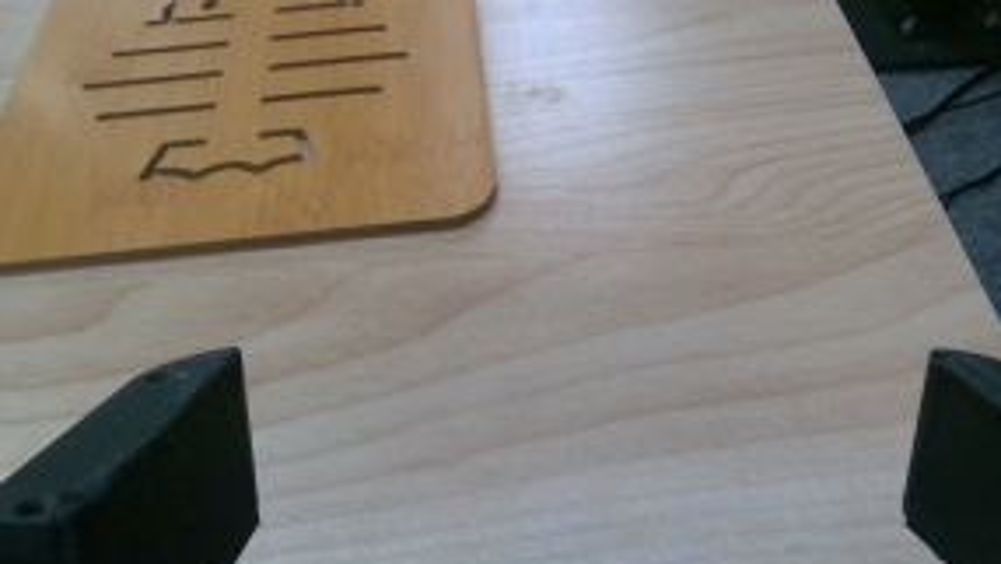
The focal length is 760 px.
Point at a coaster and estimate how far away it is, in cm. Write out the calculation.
Pixel: (246, 99)
Edge pixels: (0, 118), (481, 73)
Apparent span = sqrt((481 - 0)^2 + (118 - 73)^2) = 483 px
Physical span ≈ 13.9 cm
Depth = focal length * physical span / apparent span = 760 * 13.9 / 483 = 21.9 cm
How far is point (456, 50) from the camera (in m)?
0.23
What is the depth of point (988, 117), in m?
1.17
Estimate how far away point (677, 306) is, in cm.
17.3
